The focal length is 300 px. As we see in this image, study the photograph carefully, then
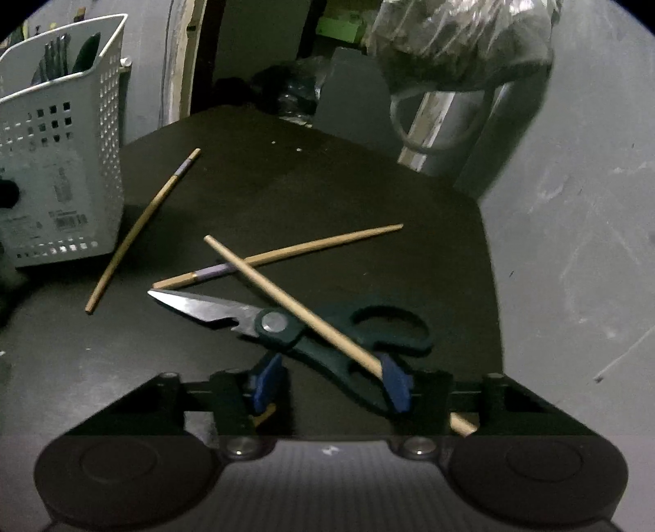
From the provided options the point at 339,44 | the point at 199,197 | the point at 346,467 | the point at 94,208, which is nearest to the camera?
the point at 346,467

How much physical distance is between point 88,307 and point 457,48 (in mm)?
444

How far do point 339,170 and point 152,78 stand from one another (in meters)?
0.812

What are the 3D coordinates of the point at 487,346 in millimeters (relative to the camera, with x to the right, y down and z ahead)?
(129, 52, 227)

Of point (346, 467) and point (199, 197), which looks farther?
point (199, 197)

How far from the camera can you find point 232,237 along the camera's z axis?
233 mm

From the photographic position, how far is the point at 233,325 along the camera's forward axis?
0.182m

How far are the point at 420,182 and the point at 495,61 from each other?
0.211m

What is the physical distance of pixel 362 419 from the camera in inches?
6.40

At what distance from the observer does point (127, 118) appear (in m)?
0.770

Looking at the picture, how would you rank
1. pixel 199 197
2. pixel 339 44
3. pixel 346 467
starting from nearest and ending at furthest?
pixel 346 467 < pixel 199 197 < pixel 339 44

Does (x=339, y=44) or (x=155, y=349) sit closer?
(x=155, y=349)

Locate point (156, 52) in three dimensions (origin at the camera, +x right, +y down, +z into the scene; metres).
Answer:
(-0.530, -0.698, 0.591)

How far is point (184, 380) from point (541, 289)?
0.869 feet

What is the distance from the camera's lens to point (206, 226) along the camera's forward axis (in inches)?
9.21

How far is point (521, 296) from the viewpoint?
235mm

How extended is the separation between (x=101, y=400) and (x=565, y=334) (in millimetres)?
289

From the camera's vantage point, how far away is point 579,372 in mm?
132

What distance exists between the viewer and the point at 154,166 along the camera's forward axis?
0.276m

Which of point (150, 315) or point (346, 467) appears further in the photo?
point (150, 315)

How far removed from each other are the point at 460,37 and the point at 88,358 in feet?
1.521

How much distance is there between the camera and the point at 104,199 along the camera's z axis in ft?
0.515

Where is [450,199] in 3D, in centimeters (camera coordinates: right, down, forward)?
(16.8, -12.2, 40.0)
